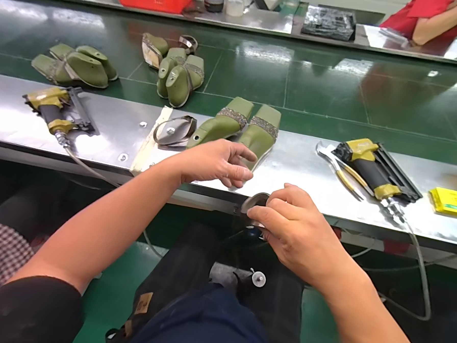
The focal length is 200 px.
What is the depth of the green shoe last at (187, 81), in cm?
71.0
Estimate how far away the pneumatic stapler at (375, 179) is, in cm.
52.4
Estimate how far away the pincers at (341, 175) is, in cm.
54.6
